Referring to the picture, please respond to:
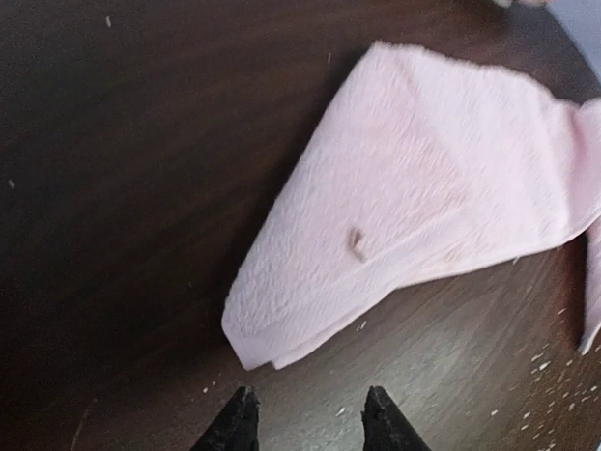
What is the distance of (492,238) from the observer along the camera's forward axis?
0.189 meters

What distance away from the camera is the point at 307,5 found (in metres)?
0.202

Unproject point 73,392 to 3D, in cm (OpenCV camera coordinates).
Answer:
(-11.3, 8.1, 11.9)

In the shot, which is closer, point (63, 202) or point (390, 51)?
point (63, 202)

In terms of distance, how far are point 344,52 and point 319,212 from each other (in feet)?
0.396

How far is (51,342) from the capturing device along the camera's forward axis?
122mm

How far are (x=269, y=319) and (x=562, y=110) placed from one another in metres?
0.331

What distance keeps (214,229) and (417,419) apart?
0.509ft

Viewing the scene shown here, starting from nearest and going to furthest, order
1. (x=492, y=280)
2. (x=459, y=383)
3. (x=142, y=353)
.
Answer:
(x=142, y=353) → (x=459, y=383) → (x=492, y=280)

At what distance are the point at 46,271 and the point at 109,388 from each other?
6.6cm

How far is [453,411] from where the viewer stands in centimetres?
16.2

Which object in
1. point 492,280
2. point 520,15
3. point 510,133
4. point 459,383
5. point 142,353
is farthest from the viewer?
point 520,15

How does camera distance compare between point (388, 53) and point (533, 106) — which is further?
point (533, 106)

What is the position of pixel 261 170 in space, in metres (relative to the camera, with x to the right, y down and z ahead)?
(-0.020, -0.029, 0.166)

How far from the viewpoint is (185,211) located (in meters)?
0.153

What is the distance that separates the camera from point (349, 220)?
0.161m

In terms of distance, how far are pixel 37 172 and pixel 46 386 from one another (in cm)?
11.3

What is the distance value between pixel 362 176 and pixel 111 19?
19.8 cm

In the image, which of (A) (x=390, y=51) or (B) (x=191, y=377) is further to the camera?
(A) (x=390, y=51)

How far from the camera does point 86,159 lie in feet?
0.477

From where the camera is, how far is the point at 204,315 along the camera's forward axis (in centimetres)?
14.4

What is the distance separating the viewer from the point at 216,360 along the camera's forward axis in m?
0.141

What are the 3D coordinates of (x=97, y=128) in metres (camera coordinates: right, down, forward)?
(-0.112, -0.054, 0.150)
